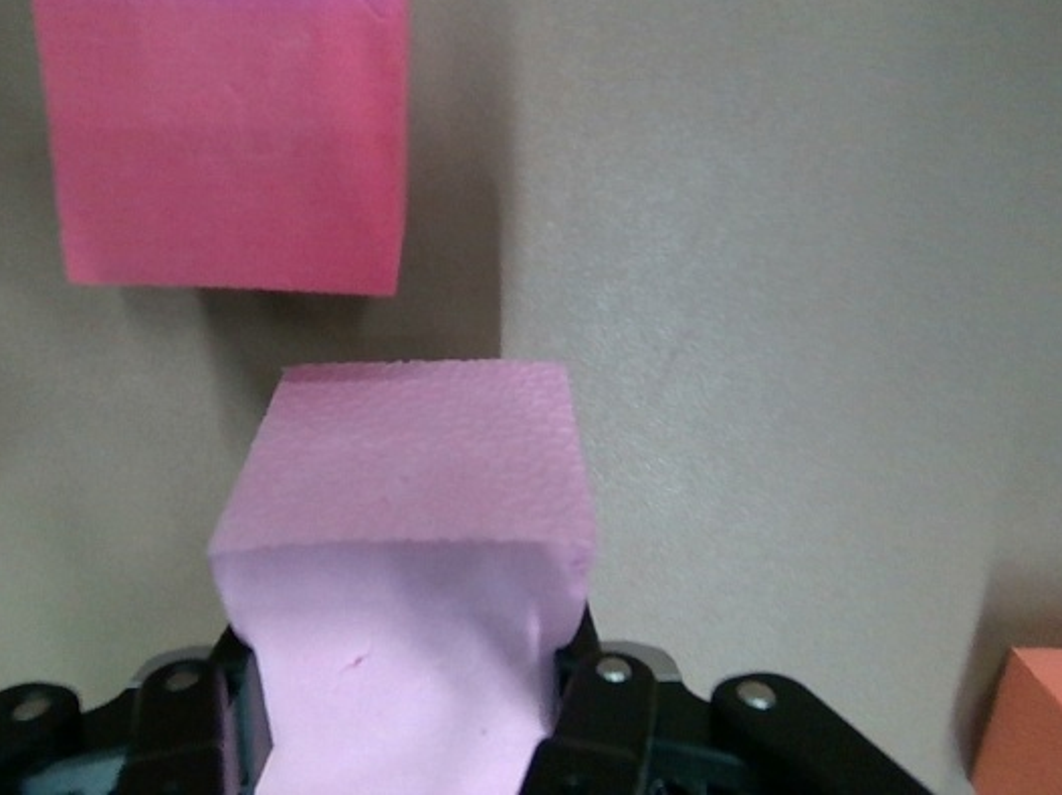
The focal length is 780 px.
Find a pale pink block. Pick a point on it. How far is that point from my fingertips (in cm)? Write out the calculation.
Where the fingertips would meet: at (419, 598), depth ~ 16.4 cm
Pale pink block: at (400, 547), depth ~ 11.5 cm
Ahead = object depth - fingertip depth = 11.5 - 16.4 = -4.9 cm
Right of the fingertips ~ 0.0 cm
Down from the fingertips ~ -2.5 cm
Distance = sqrt(ahead**2 + right**2 + down**2) = sqrt((-4.9)**2 + 0.0**2 + (-2.5)**2) = 5.5 cm
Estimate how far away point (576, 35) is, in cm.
18.4
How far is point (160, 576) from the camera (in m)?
0.23
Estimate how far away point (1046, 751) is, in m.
0.23
